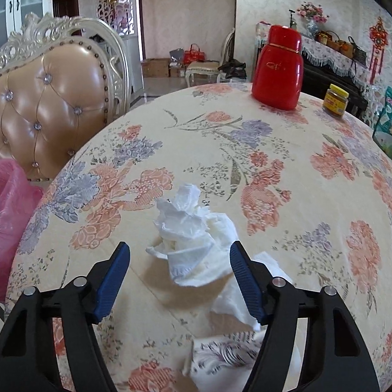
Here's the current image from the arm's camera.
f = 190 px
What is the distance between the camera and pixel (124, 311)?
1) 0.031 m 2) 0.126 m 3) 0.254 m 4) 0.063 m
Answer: 2
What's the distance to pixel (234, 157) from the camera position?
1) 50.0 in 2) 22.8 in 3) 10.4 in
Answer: 3
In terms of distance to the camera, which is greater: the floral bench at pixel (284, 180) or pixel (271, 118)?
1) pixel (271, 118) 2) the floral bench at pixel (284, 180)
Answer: 1
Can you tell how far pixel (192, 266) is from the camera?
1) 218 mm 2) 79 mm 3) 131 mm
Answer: 3
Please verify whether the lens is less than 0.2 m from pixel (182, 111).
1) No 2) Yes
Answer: 1
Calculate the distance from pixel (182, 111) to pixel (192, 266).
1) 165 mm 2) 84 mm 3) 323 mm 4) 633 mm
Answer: 3
